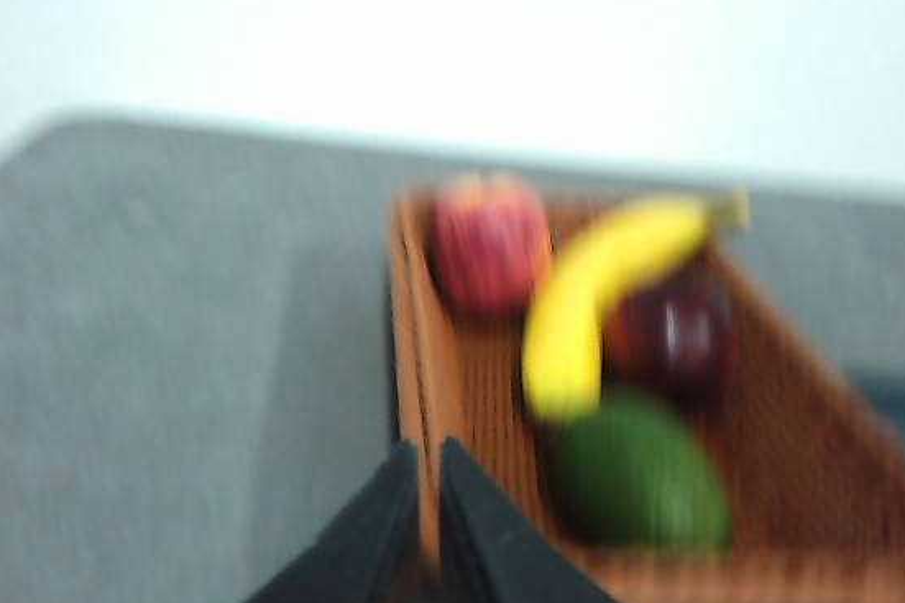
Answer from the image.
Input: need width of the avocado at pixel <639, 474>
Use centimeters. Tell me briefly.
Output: For the avocado at pixel <639, 474>, the width is 6.2 cm.
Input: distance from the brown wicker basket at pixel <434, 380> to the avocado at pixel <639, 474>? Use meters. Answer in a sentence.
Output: Measured in 3D, the distance from the brown wicker basket at pixel <434, 380> to the avocado at pixel <639, 474> is 0.089 m.
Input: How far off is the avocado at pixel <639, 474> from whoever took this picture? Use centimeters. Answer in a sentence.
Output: The camera is separated from the avocado at pixel <639, 474> by 29.1 cm.
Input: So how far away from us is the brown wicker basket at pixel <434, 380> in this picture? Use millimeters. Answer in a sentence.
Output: The range from the camera to the brown wicker basket at pixel <434, 380> is 312 mm.
